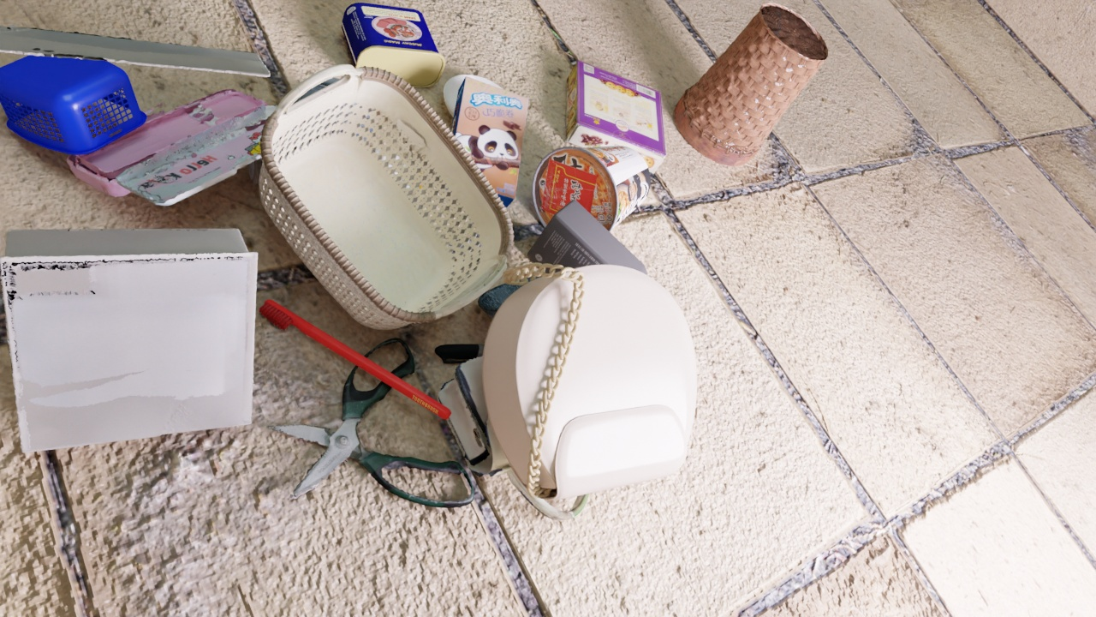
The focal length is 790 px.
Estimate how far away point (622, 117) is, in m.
1.129
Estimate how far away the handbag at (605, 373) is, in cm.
73.6
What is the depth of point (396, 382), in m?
0.750
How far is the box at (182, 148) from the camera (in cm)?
78.8
